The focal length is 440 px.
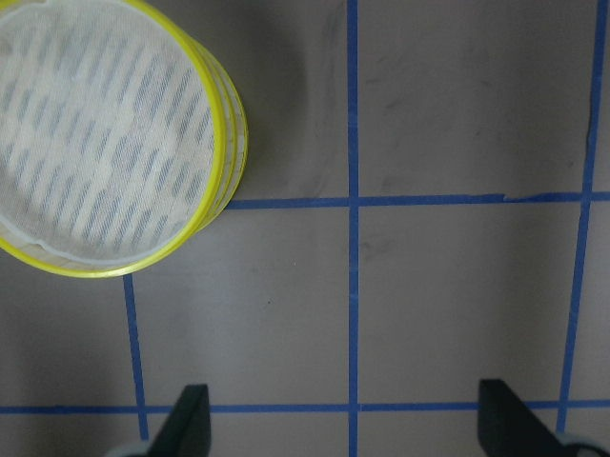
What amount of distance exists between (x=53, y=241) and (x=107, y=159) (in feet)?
0.277

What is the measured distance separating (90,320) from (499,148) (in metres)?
0.471

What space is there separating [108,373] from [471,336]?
0.407m

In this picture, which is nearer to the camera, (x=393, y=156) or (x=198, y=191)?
(x=198, y=191)

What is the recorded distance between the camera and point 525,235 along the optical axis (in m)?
0.456

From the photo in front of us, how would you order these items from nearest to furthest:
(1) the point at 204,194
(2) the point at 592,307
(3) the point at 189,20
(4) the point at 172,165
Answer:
(1) the point at 204,194 → (4) the point at 172,165 → (3) the point at 189,20 → (2) the point at 592,307

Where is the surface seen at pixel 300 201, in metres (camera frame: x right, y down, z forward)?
(-0.010, -0.025, 0.453)

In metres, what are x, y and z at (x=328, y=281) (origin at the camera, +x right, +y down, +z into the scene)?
(0.019, 0.060, 0.470)

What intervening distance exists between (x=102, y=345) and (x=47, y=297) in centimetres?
7.9

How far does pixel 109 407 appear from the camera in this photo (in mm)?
506

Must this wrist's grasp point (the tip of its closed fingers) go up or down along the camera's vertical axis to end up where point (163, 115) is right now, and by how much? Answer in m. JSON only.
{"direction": "up", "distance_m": 0.149}

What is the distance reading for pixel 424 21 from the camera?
417mm

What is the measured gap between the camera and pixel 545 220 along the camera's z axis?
453 mm

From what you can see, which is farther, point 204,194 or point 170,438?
point 204,194

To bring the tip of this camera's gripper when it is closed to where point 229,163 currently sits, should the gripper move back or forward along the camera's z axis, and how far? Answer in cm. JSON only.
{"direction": "forward", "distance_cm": 19.4}

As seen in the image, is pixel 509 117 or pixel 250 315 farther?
pixel 250 315

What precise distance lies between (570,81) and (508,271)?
19.8 cm

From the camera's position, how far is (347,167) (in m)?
0.445

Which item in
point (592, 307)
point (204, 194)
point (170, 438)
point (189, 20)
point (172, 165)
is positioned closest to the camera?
point (170, 438)

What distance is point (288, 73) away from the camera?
16.87 inches

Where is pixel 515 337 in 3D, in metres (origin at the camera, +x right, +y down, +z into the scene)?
(0.222, 0.122, 0.479)

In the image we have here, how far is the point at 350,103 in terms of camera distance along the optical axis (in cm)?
43.3

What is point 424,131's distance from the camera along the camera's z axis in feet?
1.434

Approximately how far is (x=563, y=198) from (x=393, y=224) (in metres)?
0.175

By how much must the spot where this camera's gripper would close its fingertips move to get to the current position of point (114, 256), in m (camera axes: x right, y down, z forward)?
(-0.177, -0.034, 0.214)

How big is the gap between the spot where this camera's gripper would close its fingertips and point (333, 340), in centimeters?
33.1

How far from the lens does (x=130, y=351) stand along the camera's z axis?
19.33 inches
